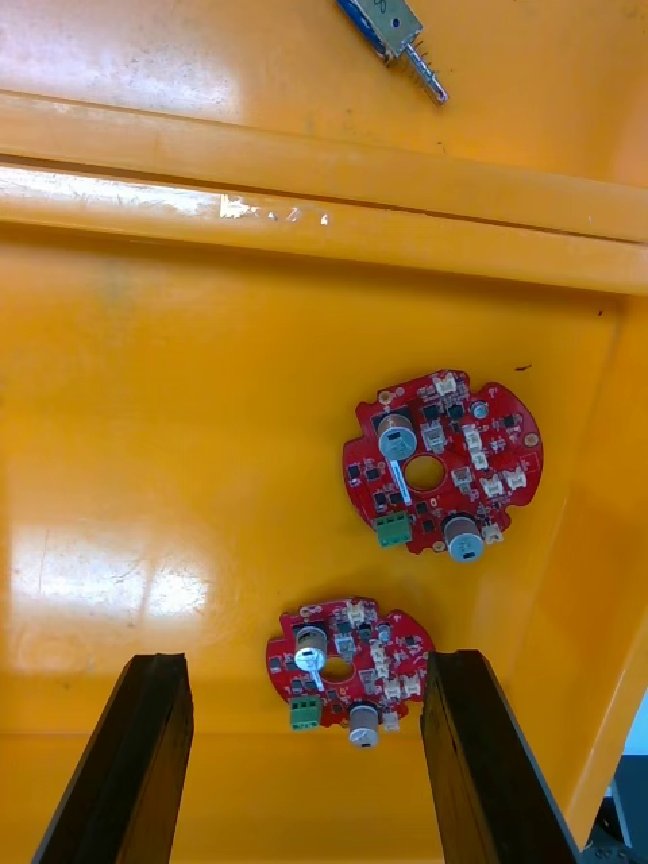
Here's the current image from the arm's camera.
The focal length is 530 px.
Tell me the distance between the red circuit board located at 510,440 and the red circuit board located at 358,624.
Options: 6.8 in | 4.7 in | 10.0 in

4.7 in

